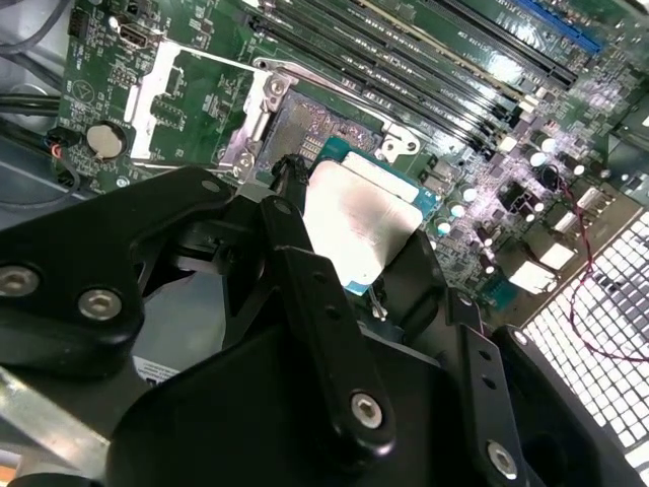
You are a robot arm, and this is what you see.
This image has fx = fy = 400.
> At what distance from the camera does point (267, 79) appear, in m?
Approx. 0.211 meters.
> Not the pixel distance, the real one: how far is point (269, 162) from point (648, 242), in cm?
Approx. 20.6 centimeters.
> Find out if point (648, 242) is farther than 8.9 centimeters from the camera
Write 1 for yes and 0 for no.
1
